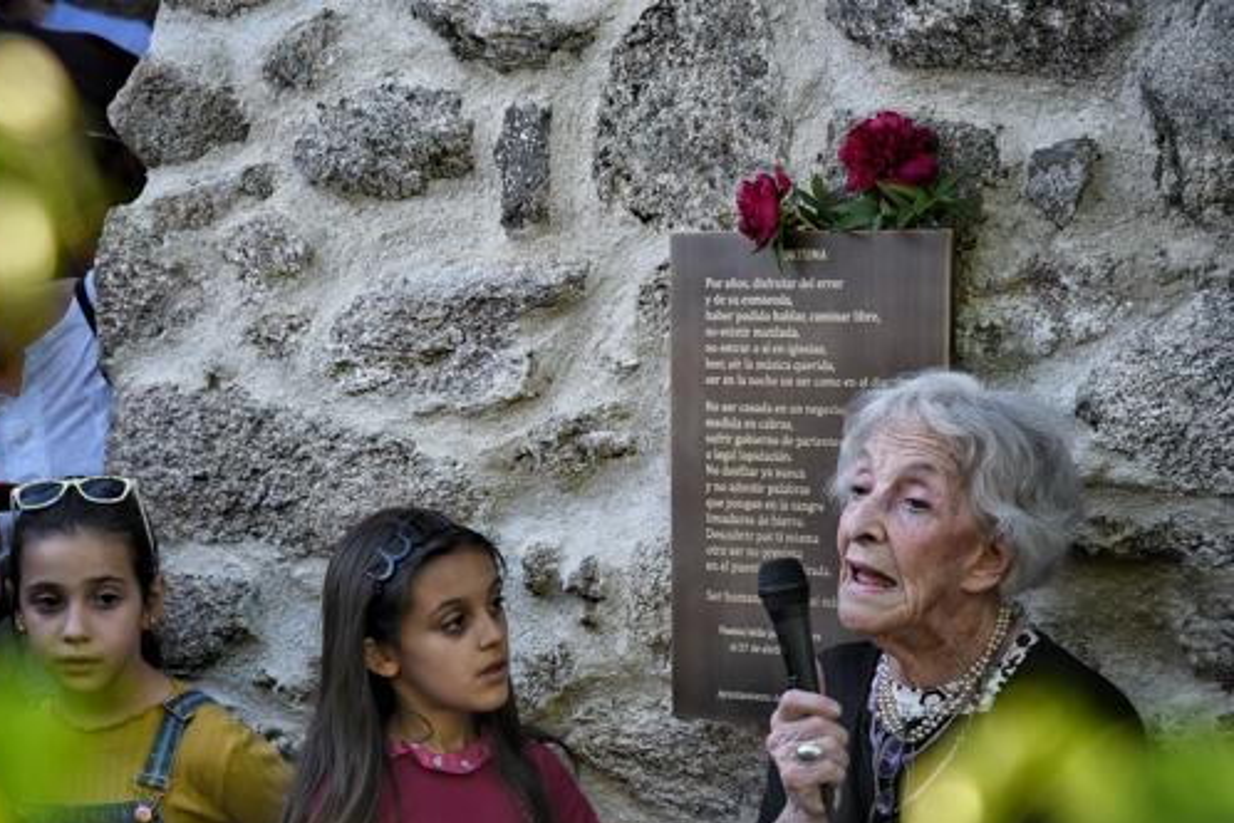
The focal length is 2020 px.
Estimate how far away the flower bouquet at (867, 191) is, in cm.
268.0
